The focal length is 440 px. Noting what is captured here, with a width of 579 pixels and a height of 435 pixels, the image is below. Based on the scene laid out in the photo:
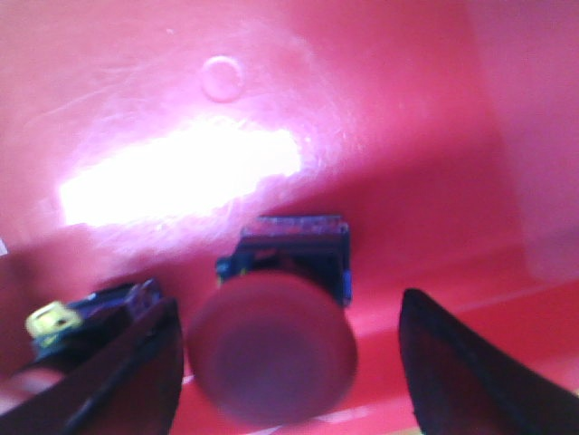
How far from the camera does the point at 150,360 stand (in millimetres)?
91

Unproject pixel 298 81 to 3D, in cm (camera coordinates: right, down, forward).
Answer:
(0.4, -4.3, 15.2)

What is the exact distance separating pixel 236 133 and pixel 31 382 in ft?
0.319

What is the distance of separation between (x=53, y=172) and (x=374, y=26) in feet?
0.416

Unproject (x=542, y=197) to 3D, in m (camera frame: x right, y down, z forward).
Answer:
(0.088, -0.003, 0.154)

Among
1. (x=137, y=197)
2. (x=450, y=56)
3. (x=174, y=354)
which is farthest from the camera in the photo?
(x=137, y=197)

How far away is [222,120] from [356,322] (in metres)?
0.091

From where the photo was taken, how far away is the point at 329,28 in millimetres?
147

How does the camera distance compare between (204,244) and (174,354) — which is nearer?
(174,354)

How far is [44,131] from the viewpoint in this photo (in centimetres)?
16.5

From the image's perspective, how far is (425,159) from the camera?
15.5cm

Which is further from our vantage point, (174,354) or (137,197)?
(137,197)

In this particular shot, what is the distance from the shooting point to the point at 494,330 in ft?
0.505

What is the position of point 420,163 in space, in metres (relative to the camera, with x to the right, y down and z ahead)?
(0.046, -0.015, 0.155)

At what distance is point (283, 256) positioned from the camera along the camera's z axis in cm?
12.7

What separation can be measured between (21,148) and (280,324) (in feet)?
0.439

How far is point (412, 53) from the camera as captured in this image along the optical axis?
5.76 inches

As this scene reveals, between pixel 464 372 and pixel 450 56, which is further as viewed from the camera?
pixel 450 56

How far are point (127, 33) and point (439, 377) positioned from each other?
0.464 ft

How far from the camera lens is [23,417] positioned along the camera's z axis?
66 millimetres

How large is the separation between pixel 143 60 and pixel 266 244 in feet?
0.258

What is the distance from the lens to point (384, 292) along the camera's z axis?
0.552 ft

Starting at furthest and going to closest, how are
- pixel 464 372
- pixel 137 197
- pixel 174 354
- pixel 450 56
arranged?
pixel 137 197 → pixel 450 56 → pixel 174 354 → pixel 464 372
